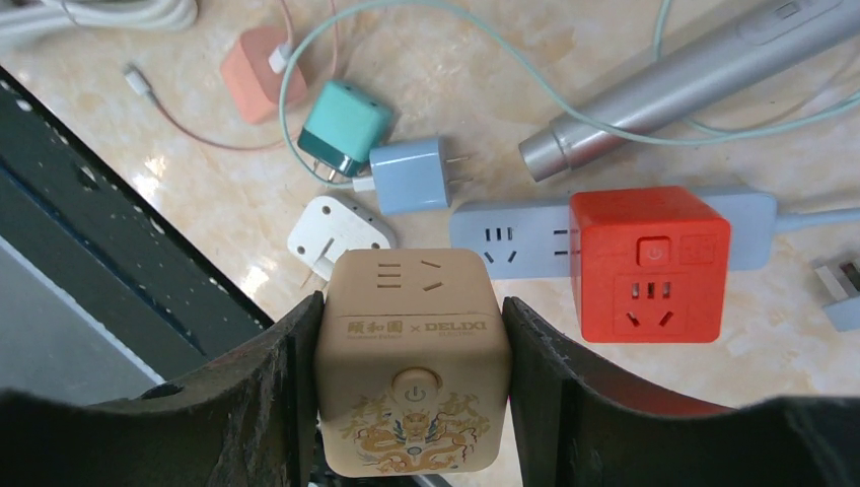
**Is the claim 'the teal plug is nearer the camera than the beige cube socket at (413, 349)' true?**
No

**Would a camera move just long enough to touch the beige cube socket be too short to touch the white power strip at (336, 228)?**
Yes

